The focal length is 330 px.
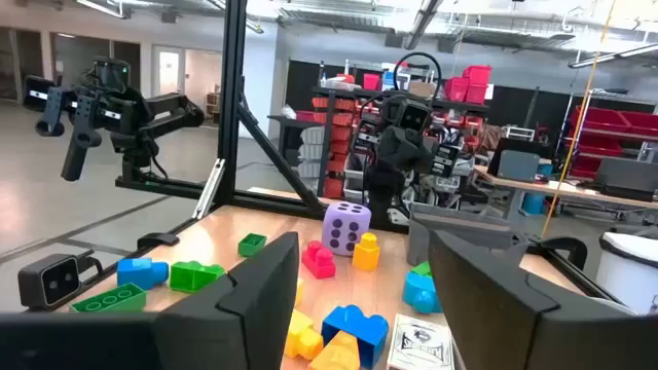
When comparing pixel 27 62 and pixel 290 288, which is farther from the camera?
pixel 27 62

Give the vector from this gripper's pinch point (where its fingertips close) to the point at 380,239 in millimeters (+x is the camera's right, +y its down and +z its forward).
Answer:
(95, 92, 586)

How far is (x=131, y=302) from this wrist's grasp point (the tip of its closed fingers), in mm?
367

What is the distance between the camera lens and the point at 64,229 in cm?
233.1

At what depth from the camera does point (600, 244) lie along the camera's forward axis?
1802 millimetres

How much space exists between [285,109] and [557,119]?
3.69m

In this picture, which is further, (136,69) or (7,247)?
(136,69)

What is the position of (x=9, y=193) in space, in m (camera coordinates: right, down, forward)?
(-2.728, 0.058, 2.800)

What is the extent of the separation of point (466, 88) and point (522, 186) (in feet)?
2.38

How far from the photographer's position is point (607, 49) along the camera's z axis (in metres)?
4.20

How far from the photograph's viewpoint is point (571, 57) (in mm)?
4400

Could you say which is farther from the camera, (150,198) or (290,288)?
(150,198)

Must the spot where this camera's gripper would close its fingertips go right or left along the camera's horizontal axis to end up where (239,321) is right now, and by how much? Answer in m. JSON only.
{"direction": "left", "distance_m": 0.026}

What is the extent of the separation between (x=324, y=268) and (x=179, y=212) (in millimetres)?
2834

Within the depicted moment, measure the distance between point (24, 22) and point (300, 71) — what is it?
385.9 centimetres

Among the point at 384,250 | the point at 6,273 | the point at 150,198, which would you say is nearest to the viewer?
the point at 384,250

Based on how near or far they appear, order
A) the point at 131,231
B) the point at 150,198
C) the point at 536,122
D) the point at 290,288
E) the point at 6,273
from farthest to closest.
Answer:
1. the point at 536,122
2. the point at 150,198
3. the point at 131,231
4. the point at 6,273
5. the point at 290,288

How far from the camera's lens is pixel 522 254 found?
0.54 metres

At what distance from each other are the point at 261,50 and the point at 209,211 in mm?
4797

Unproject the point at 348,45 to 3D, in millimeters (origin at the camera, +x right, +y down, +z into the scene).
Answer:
(256, -2062, 4839)

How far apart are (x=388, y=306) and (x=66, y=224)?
9.188 feet

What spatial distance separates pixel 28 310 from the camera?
35.0cm

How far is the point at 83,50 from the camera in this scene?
15.478 ft

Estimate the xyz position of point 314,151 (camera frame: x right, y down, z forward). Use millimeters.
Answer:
(-141, -305, 2878)

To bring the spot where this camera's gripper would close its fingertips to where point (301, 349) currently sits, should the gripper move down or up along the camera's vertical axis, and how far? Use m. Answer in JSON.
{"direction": "down", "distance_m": 0.146}

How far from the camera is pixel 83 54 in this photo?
472.5 centimetres

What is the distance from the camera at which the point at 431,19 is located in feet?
14.40
